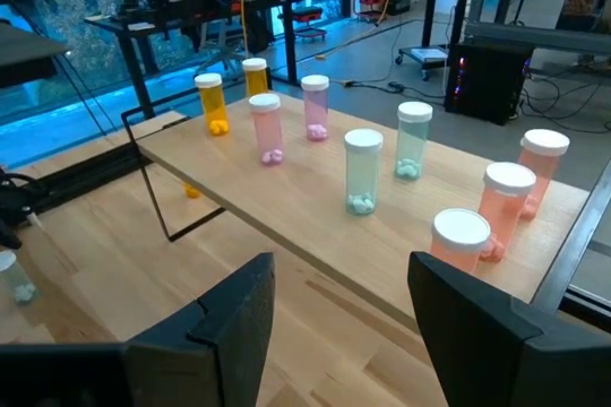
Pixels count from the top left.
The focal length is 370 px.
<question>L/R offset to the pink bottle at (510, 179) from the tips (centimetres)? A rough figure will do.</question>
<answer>right: 10 cm</answer>
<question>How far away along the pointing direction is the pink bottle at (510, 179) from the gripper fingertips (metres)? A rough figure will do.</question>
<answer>0.10 m</answer>
